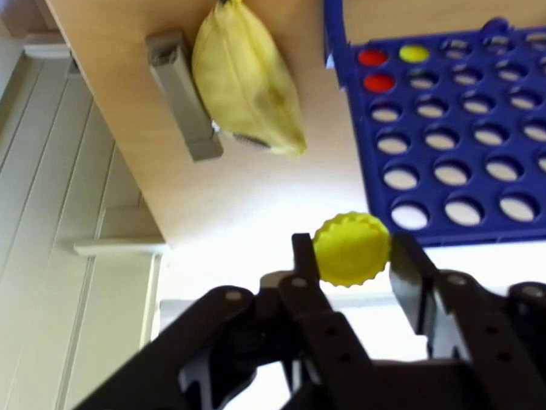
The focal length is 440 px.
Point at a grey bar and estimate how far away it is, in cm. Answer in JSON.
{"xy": [182, 98], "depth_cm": 44.1}
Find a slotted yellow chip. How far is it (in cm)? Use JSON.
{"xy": [413, 53], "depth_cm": 37.6}
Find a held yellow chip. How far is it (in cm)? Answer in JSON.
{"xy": [351, 248], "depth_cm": 17.9}
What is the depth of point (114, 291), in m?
0.84
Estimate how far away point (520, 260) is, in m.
0.88
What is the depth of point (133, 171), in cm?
60.5
